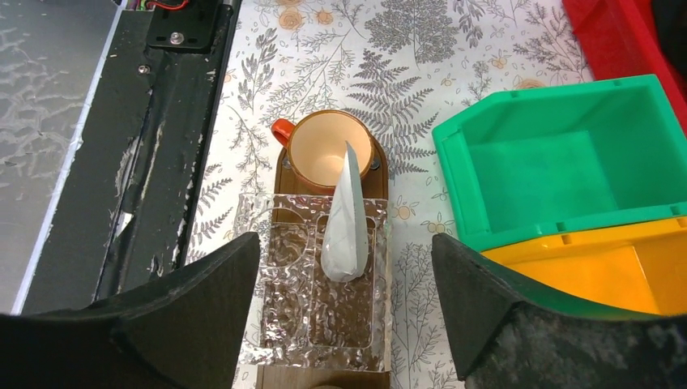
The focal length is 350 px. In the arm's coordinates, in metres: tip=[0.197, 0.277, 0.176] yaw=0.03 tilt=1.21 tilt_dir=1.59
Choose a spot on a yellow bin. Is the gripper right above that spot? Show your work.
Yellow bin: at (616, 265)
Where the gripper would land: (343, 282)
Gap right in the image ≈ 0.250 m
Gap up in the image ≈ 0.012 m
Image right, in the arm's axes = (cos(yaw), sin(yaw)) = (cos(0.03), sin(0.03)) = (1.000, 0.030)
Image up, in the arm's axes = (-sin(yaw), cos(yaw)) = (-0.030, 1.000)
Move = gap right × image right + gap up × image up = 0.250 × (1.000, 0.030) + 0.012 × (-0.030, 1.000) = (0.250, 0.019) m
New position = tip + move = (0.197, 0.277) + (0.250, 0.019) = (0.447, 0.296) m
Distance to move = √(0.250² + 0.019²) = 0.251 m
Lined up (within 0.02 m)? 0.251 ≥ 0.02, so no
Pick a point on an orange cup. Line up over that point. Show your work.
Orange cup: at (313, 139)
Where the gripper would land: (343, 282)
Gap right in the image ≈ -0.022 m
Gap up in the image ≈ 0.099 m
Image right, in the arm's axes = (cos(yaw), sin(yaw)) = (cos(0.03), sin(0.03)) = (1.000, 0.030)
Image up, in the arm's axes = (-sin(yaw), cos(yaw)) = (-0.030, 1.000)
Move = gap right × image right + gap up × image up = -0.022 × (1.000, 0.030) + 0.099 × (-0.030, 1.000) = (-0.025, 0.098) m
New position = tip + move = (0.197, 0.277) + (-0.025, 0.098) = (0.172, 0.375) m
Distance to move = √((-0.025)² + 0.098²) = 0.101 m
Lined up before moving (within 0.02 m)? 0.101 ≥ 0.02, so no
